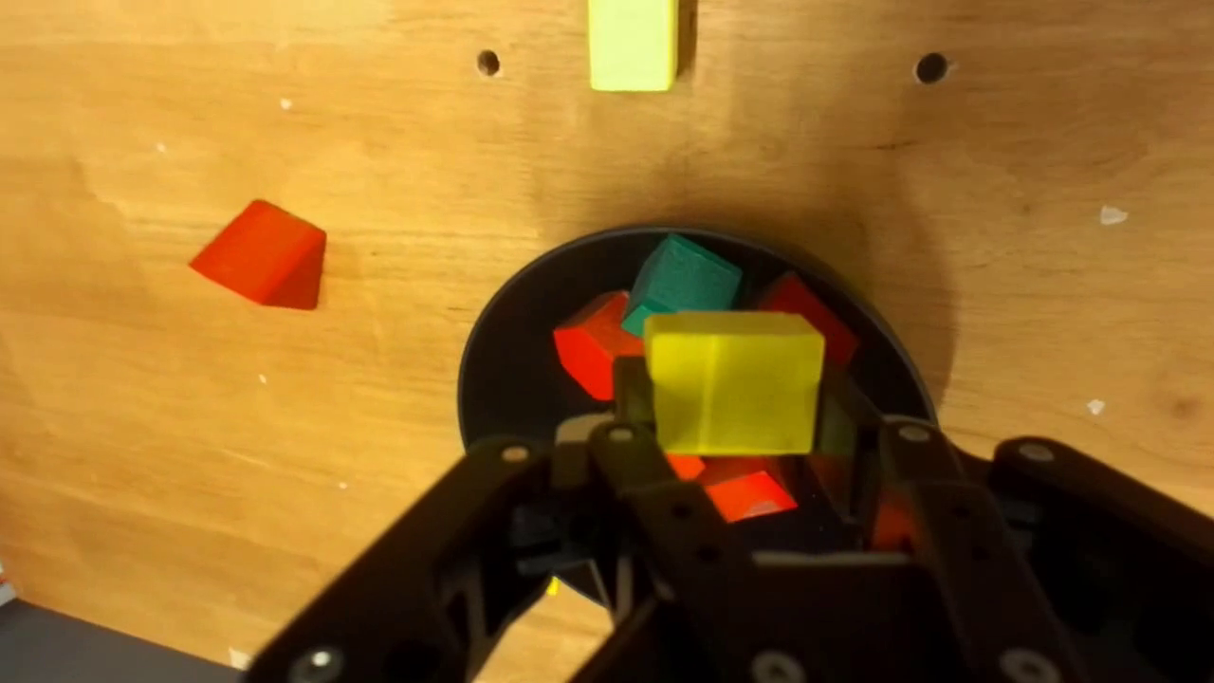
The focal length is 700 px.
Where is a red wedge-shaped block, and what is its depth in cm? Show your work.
Pixel: (785, 297)
Edges: (770, 286), (855, 348)
Apparent size = √((855 − 770)² + (348 − 286)²) = 105 px
True size ≈ 3.8 cm
Distance from the camera = focal length × true size ÷ apparent size = 700 × 3.8 ÷ 105 = 25.3 cm
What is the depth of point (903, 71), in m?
0.227
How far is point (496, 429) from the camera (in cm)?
28.2
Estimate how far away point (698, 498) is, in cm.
10.0
